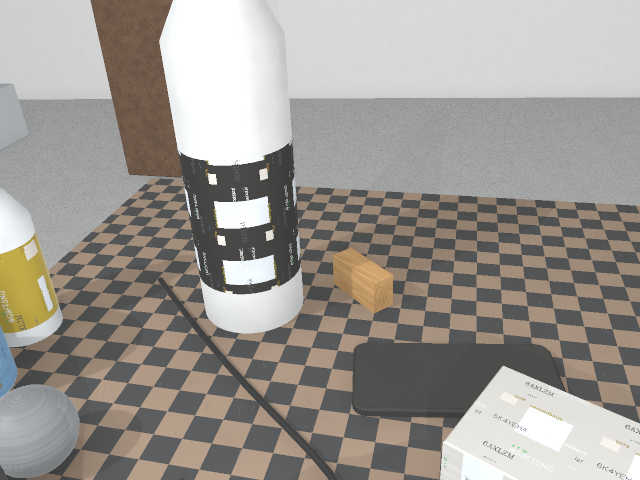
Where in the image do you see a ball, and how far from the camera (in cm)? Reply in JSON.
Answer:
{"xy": [36, 430], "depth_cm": 35.9}

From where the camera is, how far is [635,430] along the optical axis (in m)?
0.298

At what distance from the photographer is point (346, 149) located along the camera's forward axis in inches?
118.65

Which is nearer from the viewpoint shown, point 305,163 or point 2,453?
point 2,453

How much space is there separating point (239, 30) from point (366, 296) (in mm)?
244

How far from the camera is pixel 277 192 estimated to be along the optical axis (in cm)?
45.4

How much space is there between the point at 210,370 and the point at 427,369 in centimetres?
16.6

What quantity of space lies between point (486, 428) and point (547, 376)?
15.2cm

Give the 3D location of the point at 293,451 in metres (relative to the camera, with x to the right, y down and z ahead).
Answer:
(-0.017, 0.139, 0.394)

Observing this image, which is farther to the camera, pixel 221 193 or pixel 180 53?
pixel 221 193

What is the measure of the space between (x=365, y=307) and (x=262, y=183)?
156 mm

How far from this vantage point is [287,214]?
47.1 centimetres

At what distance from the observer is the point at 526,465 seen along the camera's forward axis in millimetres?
283

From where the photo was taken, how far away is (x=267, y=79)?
0.411 metres

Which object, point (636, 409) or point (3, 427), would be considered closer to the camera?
point (3, 427)

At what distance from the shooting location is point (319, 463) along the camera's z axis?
0.379m

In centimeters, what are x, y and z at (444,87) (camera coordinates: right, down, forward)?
(75.7, -92.7, 365.0)

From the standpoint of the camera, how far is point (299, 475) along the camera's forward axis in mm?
378
